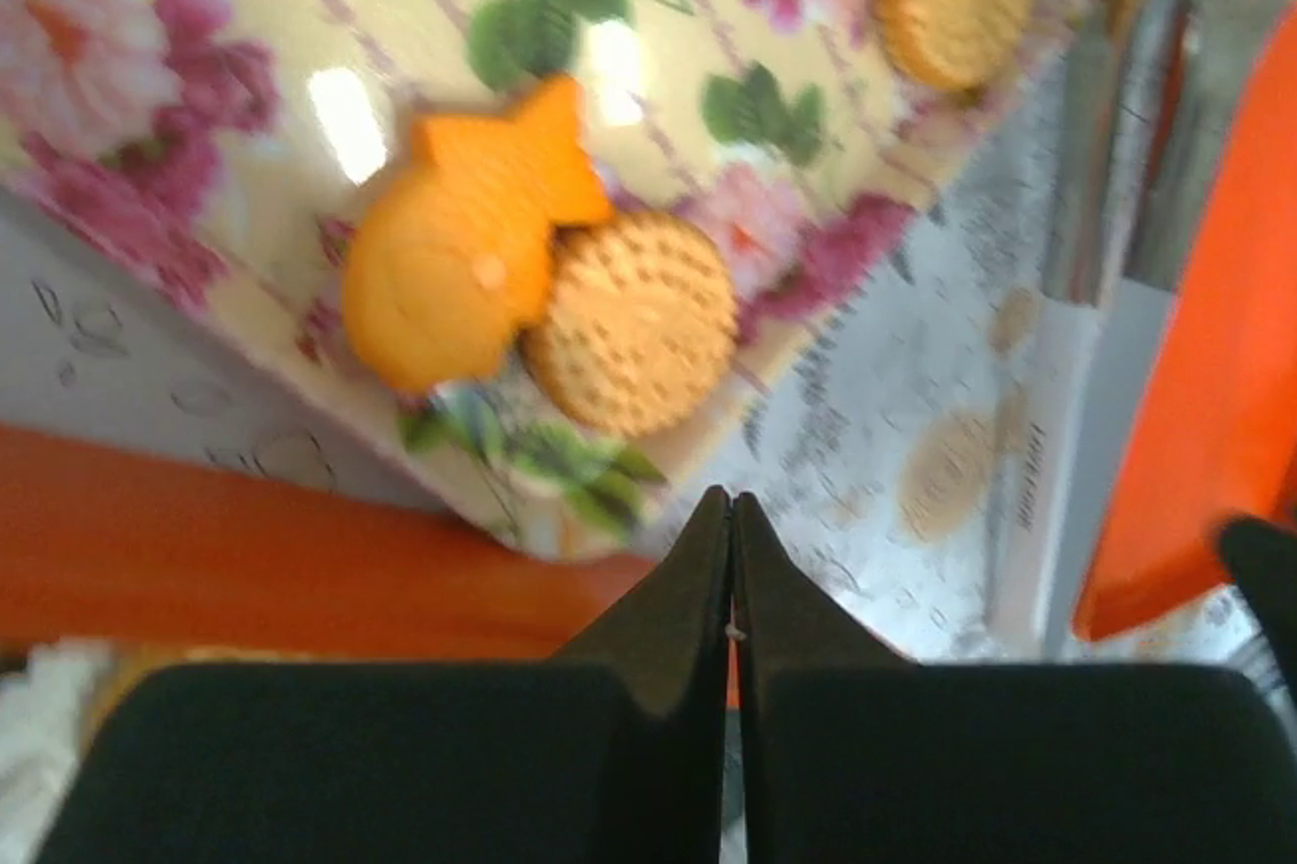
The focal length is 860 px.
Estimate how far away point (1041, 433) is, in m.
0.309
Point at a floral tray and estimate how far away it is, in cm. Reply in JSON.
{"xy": [171, 60], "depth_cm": 13.0}
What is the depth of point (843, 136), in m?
0.212
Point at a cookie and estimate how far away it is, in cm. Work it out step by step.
Pixel: (628, 348)
Endpoints: (598, 427), (677, 217)
Apparent size = √((677 − 598)² + (427 − 217)²) = 224 px
Actual size ≈ 4.7 cm
Distance from the camera = focal length × actual size ÷ apparent size = 860 × 4.7 ÷ 224 = 18.0 cm
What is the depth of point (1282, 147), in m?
0.348
